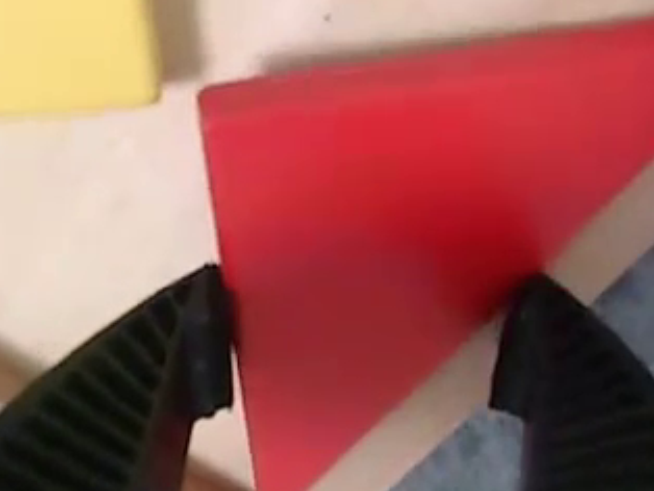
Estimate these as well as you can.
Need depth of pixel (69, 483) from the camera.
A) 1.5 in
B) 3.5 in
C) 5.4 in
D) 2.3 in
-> B
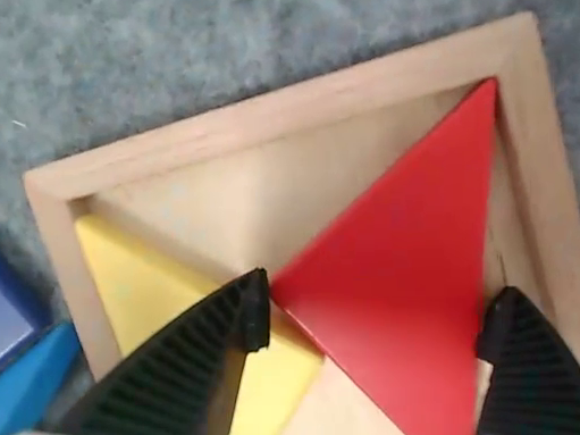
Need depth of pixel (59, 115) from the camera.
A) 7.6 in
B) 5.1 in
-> B
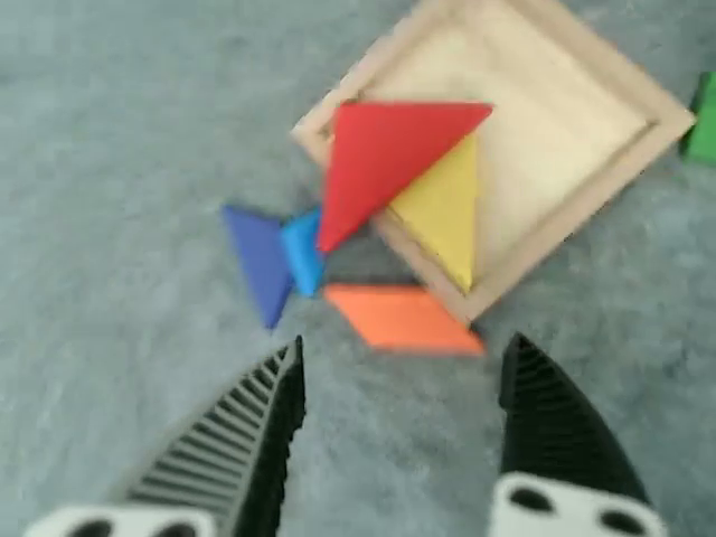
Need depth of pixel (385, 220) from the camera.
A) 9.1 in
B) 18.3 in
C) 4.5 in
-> A
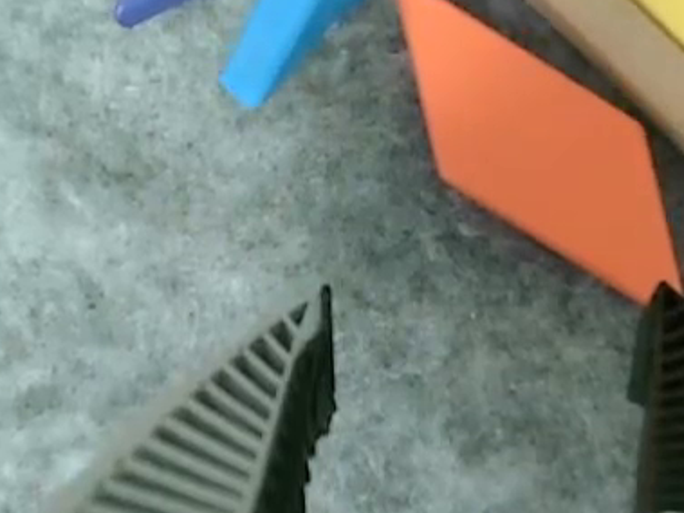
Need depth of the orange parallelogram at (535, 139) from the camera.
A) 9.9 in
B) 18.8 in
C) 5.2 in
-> C
